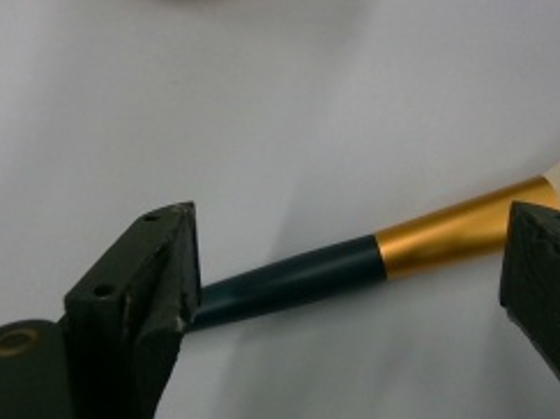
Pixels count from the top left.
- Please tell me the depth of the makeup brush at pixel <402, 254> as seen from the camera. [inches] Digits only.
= 5.0
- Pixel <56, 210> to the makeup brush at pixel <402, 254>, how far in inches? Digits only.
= 4.1
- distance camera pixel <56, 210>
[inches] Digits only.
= 6.1
